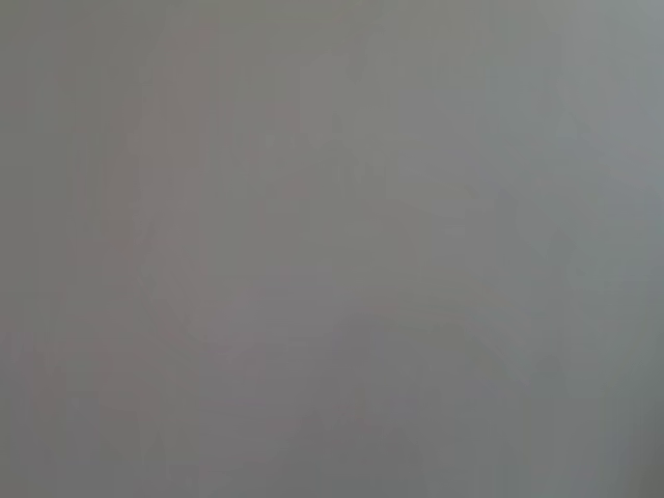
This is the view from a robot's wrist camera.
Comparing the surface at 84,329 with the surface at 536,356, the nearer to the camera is the surface at 84,329.
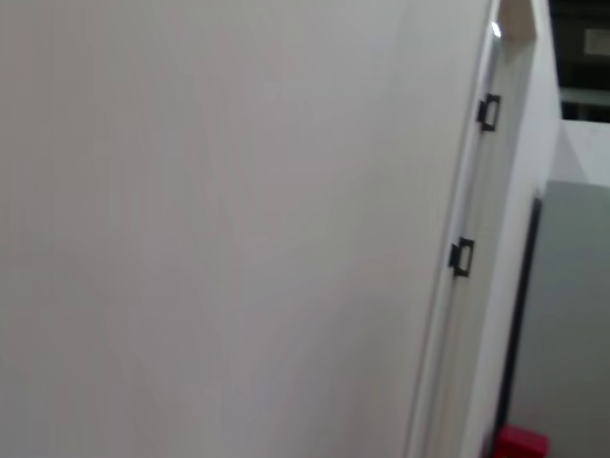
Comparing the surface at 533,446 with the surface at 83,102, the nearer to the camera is the surface at 83,102.
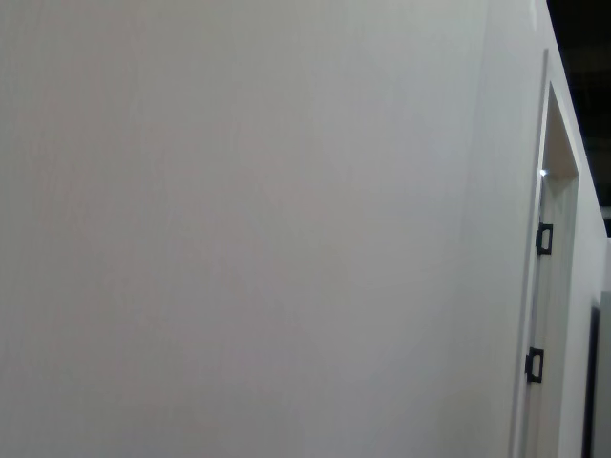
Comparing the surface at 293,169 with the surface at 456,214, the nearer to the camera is the surface at 293,169.
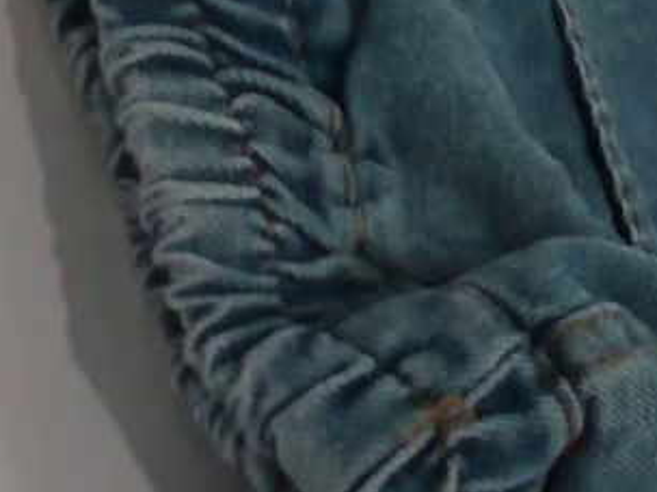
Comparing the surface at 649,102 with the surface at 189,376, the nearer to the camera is the surface at 189,376.
